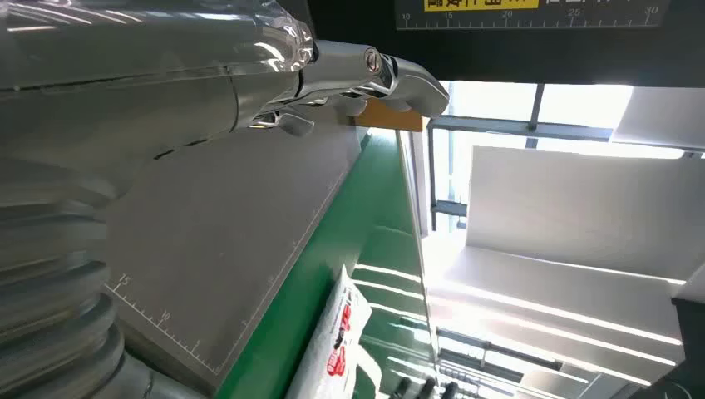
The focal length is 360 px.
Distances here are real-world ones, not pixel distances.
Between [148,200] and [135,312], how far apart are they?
70mm

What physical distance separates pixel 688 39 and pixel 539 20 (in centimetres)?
9.7

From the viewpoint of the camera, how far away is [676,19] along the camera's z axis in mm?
244

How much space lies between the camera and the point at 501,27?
0.29 metres

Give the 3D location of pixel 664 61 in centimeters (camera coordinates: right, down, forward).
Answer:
(22.9, -10.4, 26.2)

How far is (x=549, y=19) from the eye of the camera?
27.4 cm

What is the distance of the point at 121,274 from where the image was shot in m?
0.21

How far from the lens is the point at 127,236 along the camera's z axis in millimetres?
208

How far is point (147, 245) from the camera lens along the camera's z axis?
22.1 cm

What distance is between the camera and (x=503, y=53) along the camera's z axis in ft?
0.99

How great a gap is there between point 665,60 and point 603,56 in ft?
0.13

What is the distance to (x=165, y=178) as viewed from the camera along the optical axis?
22.6 centimetres

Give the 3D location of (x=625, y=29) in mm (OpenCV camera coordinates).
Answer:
(199, -126, 259)

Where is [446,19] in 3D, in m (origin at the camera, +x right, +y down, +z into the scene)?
(0.080, -0.156, 0.306)

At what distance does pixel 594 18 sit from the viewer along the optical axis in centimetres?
26.2
